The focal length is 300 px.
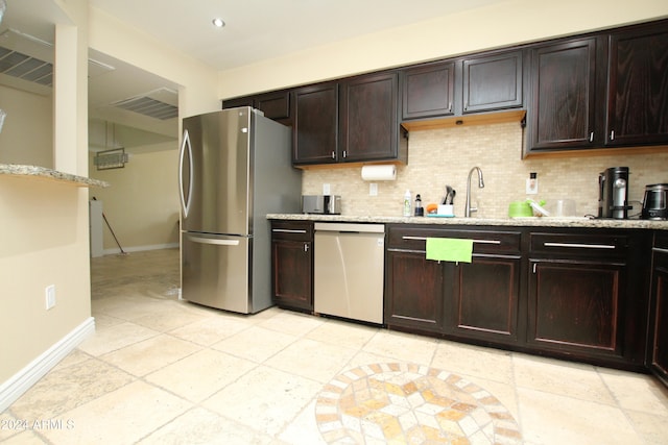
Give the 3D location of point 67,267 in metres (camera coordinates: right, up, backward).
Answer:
(-1.80, -0.30, -1.99)

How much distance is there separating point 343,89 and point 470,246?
1.84 metres

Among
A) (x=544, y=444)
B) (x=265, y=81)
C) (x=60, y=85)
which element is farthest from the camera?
(x=265, y=81)

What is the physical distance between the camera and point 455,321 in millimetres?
2152

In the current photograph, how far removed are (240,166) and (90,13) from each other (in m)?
1.65

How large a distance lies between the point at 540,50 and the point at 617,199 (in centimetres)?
120

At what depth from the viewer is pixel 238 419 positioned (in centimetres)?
136

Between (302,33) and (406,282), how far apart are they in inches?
95.2

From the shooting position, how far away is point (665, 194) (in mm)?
1868

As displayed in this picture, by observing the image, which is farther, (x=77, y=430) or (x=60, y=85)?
(x=60, y=85)

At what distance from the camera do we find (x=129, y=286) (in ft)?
12.1

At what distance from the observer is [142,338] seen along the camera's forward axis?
7.22 ft

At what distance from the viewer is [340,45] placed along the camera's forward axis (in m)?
2.83

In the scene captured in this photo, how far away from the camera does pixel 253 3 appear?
232 cm

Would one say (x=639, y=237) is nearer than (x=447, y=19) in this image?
Yes

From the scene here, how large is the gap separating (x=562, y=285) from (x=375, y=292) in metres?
1.25

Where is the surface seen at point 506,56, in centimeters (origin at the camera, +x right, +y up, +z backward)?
(132, 127, -226)

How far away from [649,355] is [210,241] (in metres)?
3.24

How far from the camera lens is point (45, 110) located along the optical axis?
370cm

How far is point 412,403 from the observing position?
1478mm

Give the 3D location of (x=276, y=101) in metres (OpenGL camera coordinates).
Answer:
(-0.62, 1.30, -3.17)

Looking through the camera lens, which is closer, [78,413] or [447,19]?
[78,413]

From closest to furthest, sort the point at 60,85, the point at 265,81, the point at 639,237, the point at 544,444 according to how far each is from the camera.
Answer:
the point at 544,444
the point at 639,237
the point at 60,85
the point at 265,81
